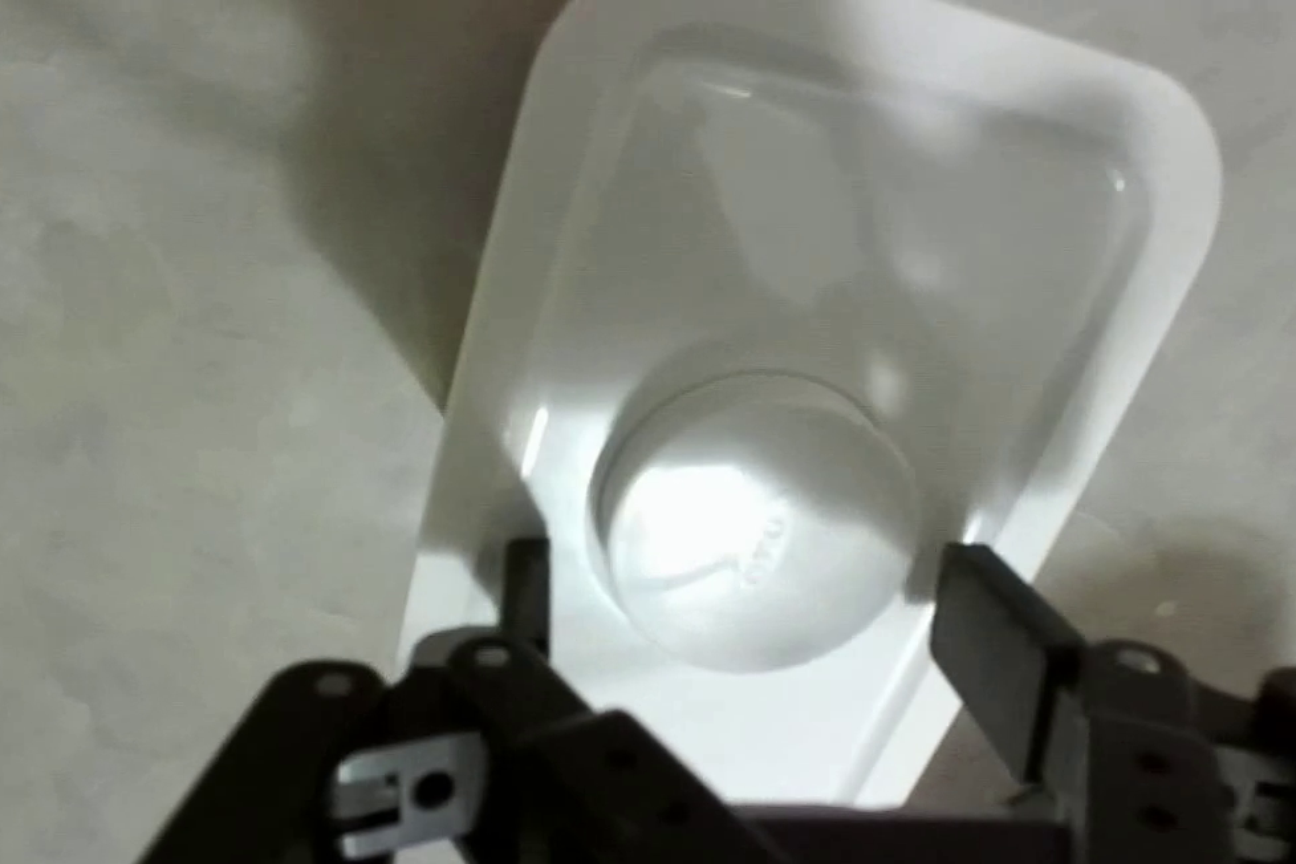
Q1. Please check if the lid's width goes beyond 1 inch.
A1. yes

